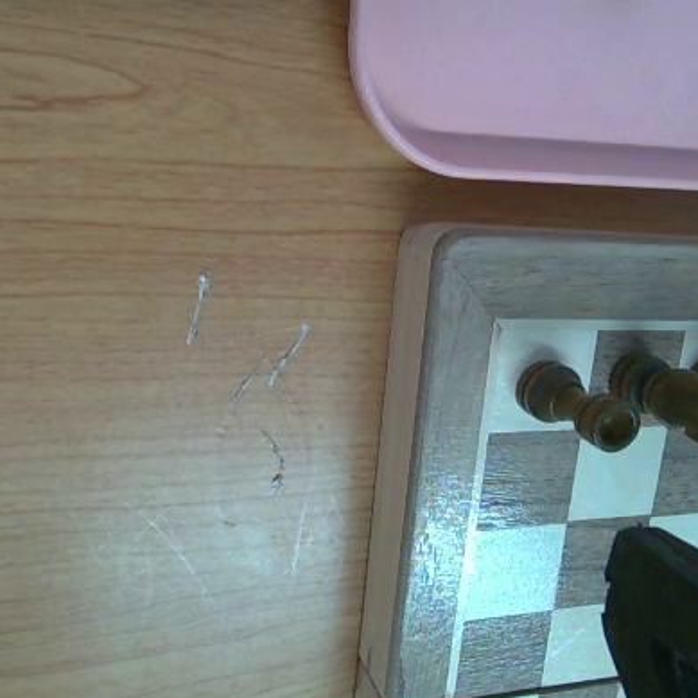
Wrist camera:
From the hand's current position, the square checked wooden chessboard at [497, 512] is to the right.
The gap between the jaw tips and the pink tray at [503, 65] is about 159 millimeters.
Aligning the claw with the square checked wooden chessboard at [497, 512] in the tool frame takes 62 millimeters to the right and 65 millimeters down.
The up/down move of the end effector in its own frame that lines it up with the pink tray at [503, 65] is 54 millimeters up.
